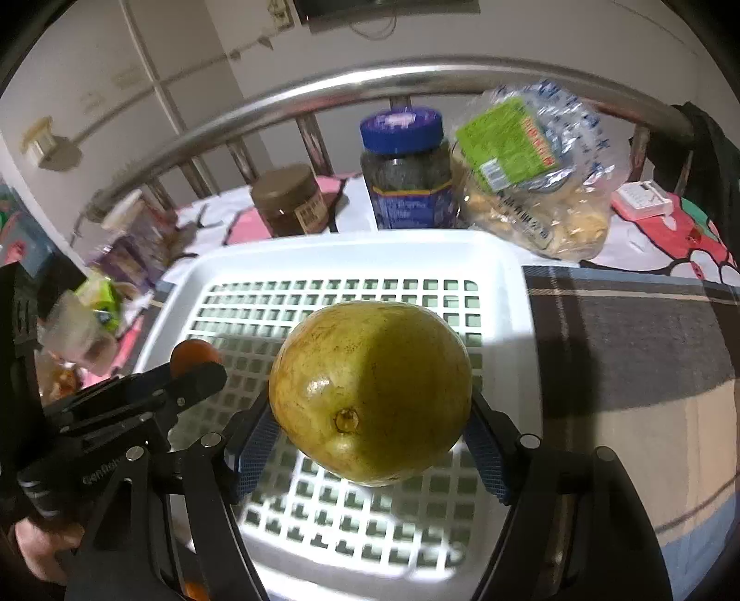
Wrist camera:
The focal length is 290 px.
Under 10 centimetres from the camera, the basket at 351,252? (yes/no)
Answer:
no
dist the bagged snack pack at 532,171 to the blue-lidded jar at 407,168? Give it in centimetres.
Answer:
10.2 centimetres
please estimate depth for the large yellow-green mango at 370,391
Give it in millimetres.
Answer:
65 millimetres
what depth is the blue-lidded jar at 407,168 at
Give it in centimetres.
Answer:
18.4 centimetres
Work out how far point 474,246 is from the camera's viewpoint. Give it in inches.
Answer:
7.9 inches
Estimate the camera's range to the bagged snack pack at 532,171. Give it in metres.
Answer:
0.178 metres
